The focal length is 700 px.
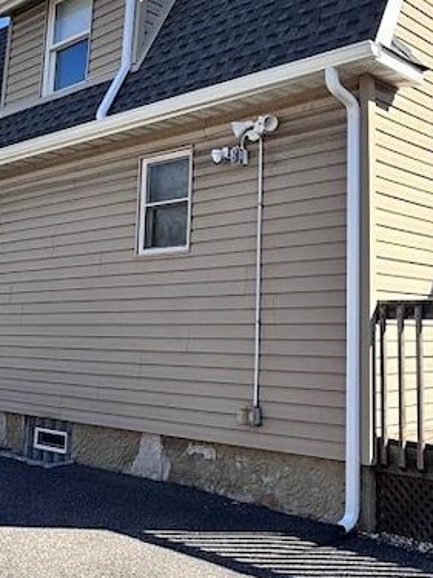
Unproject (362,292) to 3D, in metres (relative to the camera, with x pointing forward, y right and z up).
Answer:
(5.19, 1.10, -0.02)

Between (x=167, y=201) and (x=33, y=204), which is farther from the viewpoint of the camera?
(x=33, y=204)

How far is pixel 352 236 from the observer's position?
525 centimetres

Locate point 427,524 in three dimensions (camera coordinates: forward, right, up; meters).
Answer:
(4.88, 1.47, -1.61)

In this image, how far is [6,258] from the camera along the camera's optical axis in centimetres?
926

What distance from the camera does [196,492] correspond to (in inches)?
253

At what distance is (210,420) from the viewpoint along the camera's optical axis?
6.39 metres

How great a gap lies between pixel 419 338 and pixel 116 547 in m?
2.50

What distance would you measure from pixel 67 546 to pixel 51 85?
5896 mm

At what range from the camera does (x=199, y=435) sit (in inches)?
256

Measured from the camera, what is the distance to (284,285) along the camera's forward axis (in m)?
5.82

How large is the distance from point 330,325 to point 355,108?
170cm

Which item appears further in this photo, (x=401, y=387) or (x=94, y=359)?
(x=94, y=359)

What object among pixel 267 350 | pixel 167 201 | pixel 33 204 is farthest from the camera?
pixel 33 204

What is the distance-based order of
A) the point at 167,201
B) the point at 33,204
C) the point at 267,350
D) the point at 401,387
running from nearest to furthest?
the point at 401,387
the point at 267,350
the point at 167,201
the point at 33,204

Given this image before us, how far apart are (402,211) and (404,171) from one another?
0.34 metres

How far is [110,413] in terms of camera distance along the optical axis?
7.50m

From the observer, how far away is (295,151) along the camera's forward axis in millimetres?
5807

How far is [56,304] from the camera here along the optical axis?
8321mm

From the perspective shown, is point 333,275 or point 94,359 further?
point 94,359

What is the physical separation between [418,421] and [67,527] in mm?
2698

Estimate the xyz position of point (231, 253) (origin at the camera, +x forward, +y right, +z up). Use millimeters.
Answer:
(6279, 151, 330)

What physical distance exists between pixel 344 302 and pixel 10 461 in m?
4.65
